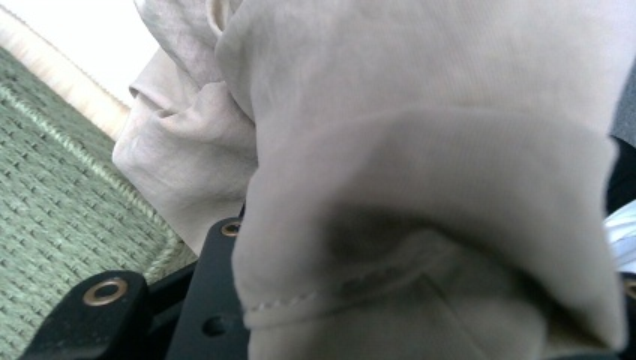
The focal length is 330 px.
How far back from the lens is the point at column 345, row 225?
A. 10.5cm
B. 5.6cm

B.

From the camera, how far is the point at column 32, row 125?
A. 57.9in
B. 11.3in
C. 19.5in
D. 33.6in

B.

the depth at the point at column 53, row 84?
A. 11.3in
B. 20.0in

A.

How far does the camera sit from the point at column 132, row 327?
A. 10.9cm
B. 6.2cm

B.

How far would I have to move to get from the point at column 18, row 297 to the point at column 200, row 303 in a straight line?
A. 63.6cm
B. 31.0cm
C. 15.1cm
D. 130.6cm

B.

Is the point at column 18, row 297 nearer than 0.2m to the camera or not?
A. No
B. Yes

A.

